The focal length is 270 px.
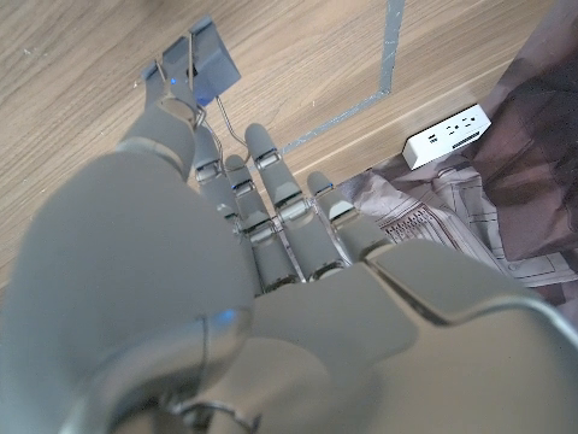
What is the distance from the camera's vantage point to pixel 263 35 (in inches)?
9.61

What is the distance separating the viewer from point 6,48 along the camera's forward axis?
0.17 metres

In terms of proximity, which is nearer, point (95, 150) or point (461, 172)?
point (95, 150)

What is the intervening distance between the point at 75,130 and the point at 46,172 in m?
0.07

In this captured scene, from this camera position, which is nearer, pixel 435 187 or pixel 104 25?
pixel 104 25

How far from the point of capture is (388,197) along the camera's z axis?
626mm

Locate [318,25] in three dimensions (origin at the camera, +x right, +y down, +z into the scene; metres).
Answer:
(0.026, -0.165, 0.261)

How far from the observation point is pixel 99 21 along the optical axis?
179 millimetres

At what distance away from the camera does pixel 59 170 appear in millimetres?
277

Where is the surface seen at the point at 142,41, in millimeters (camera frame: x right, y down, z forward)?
(-116, -126, 203)

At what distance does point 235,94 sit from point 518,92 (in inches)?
24.29

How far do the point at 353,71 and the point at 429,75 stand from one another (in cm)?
14.8

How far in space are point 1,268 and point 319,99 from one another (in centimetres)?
55.9

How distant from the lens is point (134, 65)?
21.6 cm

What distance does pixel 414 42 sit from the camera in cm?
33.9

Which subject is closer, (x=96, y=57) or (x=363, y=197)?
(x=96, y=57)

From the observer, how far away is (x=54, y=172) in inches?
10.90

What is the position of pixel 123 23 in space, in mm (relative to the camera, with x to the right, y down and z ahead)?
(-121, -129, 187)

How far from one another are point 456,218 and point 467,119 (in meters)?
0.18

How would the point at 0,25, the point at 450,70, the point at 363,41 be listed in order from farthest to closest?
the point at 450,70 → the point at 363,41 → the point at 0,25

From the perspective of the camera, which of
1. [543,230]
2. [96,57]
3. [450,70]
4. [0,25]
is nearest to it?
[0,25]

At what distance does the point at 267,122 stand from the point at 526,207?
55.3 centimetres

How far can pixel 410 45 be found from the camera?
33.9 centimetres
